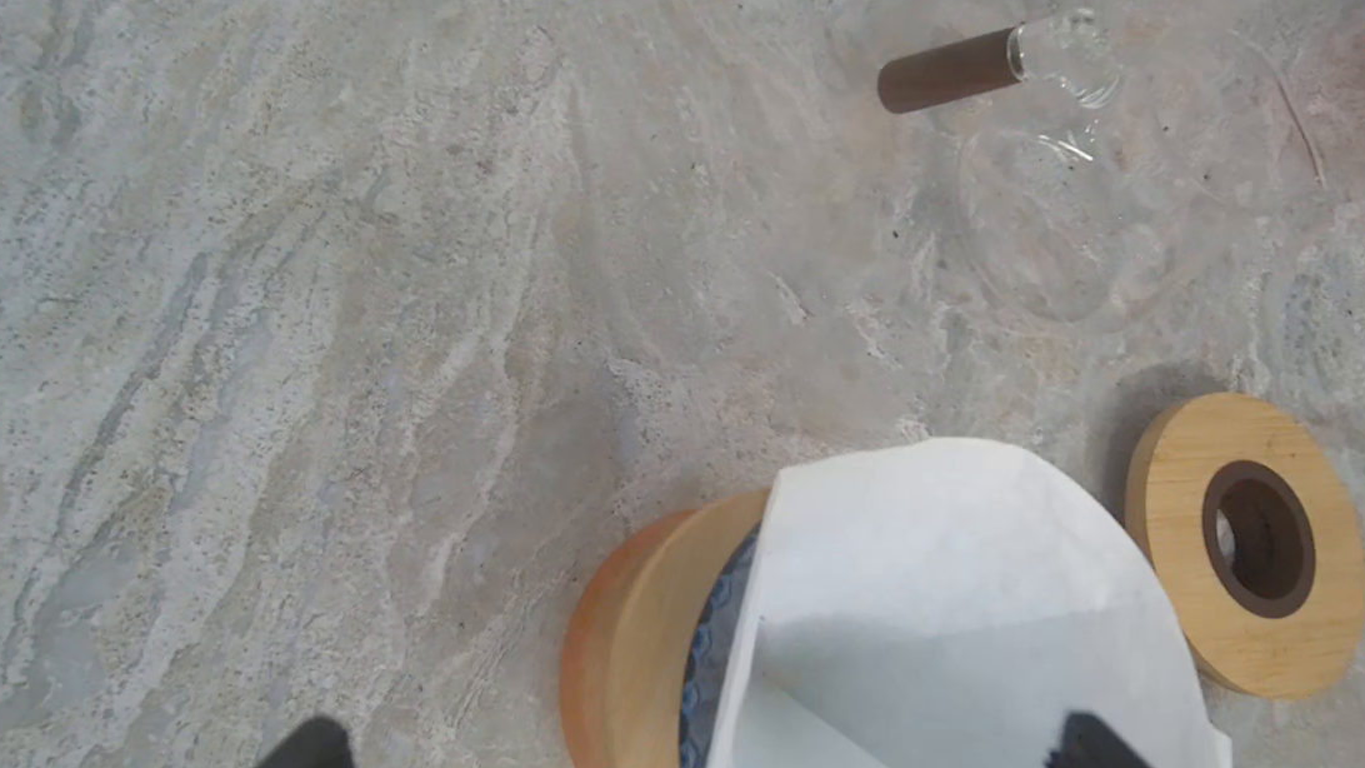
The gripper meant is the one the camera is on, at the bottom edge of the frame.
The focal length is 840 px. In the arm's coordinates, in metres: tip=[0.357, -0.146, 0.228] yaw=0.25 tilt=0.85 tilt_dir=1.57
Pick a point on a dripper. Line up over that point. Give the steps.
Dripper: pixel (650, 681)
Going straight down, the gripper lands at: (523, 659)
Error right in the picture: about 0.021 m
Error up in the picture: about 0.000 m
Picture right, in the arm's axes = (cos(yaw), sin(yaw)) = (cos(0.25), sin(0.25)) = (0.969, 0.247)
Picture up, in the arm's axes = (-sin(yaw), cos(yaw)) = (-0.247, 0.969)
Move = error right * picture right + error up * picture up = 0.021 * (0.969, 0.247) + 0.000 * (-0.247, 0.969) = (0.020, 0.005) m
Target = tip + move = (0.357, -0.146) + (0.020, 0.005) = (0.377, -0.141) m
Distance to move = sqrt(0.020^2 + 0.005^2) = 0.021 m
Lined up to begin with (within 0.02 m)? 0.021 >= 0.02, so no
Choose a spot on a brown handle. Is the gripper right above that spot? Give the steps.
Brown handle: pixel (950, 80)
Going straight down, the gripper lands at: (523, 659)
Error right in the picture: about 0.150 m
Error up in the picture: about 0.201 m
Picture right, in the arm's axes = (cos(yaw), sin(yaw)) = (cos(0.25), sin(0.25)) = (0.969, 0.247)
Picture up, in the arm's axes = (-sin(yaw), cos(yaw)) = (-0.247, 0.969)
Move = error right * picture right + error up * picture up = 0.150 * (0.969, 0.247) + 0.201 * (-0.247, 0.969) = (0.096, 0.232) m
Target = tip + move = (0.357, -0.146) + (0.096, 0.232) = (0.453, 0.086) m
Distance to move = sqrt(0.096^2 + 0.232^2) = 0.251 m
Lined up (within 0.02 m)? 0.251 >= 0.02, so no
